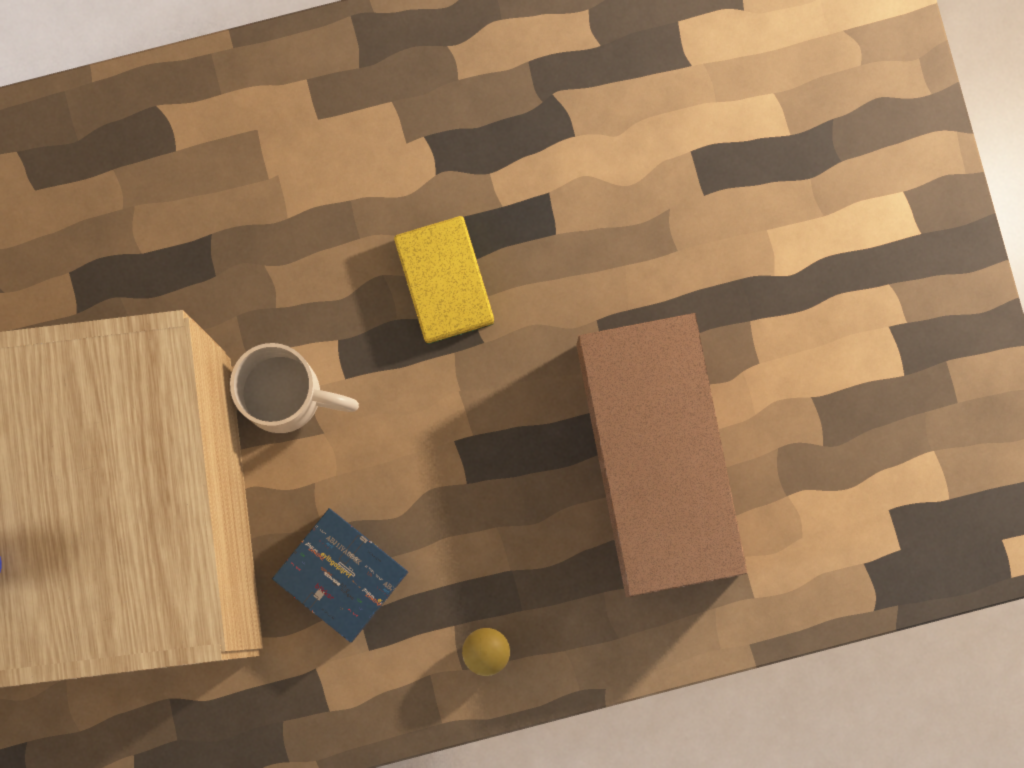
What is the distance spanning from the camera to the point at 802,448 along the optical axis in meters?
2.27

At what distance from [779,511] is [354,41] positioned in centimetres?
53.9

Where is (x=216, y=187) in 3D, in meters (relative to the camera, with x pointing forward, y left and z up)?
(2.286, 0.251, 0.167)

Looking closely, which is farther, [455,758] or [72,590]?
[455,758]

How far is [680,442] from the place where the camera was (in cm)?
219.0

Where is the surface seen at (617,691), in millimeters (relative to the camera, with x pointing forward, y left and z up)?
(2248, -88, -257)

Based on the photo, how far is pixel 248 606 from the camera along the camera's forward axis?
2.17 meters

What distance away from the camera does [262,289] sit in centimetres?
227.9

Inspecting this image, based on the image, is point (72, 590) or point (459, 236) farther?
point (459, 236)

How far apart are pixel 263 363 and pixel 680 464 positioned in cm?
36.5

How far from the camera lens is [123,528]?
6.429ft

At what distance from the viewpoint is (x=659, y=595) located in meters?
2.26

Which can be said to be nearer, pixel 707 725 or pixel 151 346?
pixel 151 346

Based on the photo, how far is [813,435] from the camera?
226.8 centimetres

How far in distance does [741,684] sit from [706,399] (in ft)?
2.96

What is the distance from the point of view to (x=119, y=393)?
1.97 meters

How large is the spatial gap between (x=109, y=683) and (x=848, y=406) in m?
0.66
